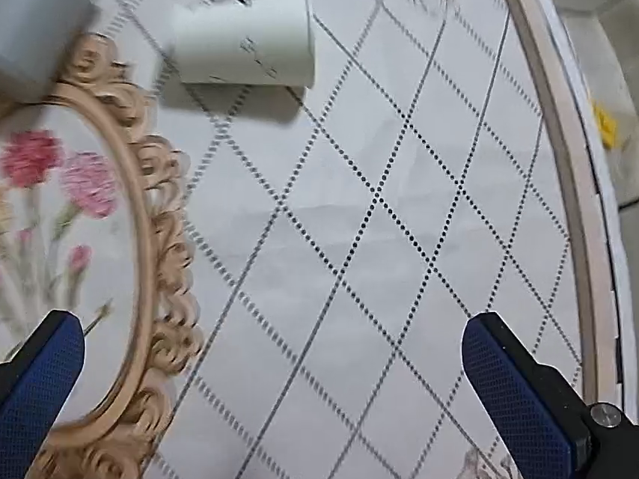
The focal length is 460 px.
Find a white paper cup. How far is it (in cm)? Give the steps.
Location: (248, 39)
Endpoints: (173, 36), (313, 36)
Size in the image = 313 − 173 = 140 px
Physical size ≈ 8.6 cm
Distance = focal length × physical size / size in the image = 460 × 8.6 / 140 = 28.3 cm
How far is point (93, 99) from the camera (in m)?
0.310
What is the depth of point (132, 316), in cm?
27.8
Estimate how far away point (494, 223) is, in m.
0.321
